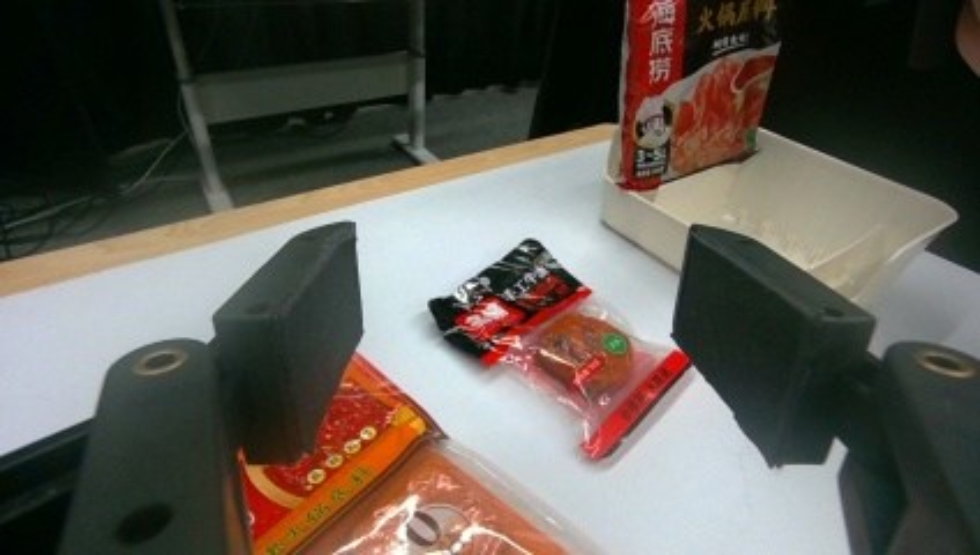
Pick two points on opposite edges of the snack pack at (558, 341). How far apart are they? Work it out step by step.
True size ≈ 15.1 cm
Edge pixels: (478, 276), (644, 412)
Size in pixels = √((644 − 478)² + (412 − 276)²) = 215 px
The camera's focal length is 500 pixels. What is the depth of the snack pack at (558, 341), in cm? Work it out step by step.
Depth = focal length × true size ÷ size in pixels = 500 × 15.1 ÷ 215 = 35.1 cm
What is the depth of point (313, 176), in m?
1.841
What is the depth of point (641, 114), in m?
0.397
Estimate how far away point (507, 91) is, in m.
2.751
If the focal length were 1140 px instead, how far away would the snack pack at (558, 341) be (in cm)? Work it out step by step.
Depth = focal length × true size ÷ size in pixels = 1140 × 15.1 ÷ 215 = 80.1 cm
